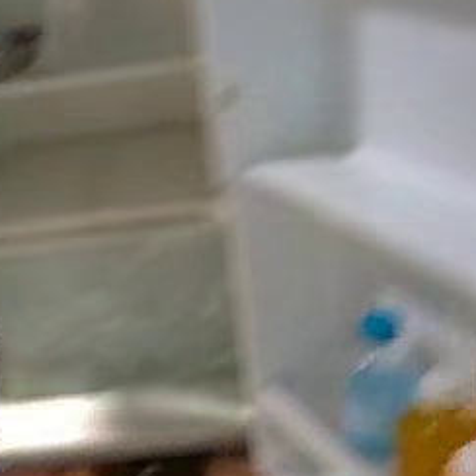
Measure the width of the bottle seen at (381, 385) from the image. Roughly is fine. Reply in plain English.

The width across the bottle seen at (381, 385) works out to 2 inches.

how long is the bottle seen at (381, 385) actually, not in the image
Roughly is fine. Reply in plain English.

The physical length of the bottle seen at (381, 385) comes to roughly 5 inches.

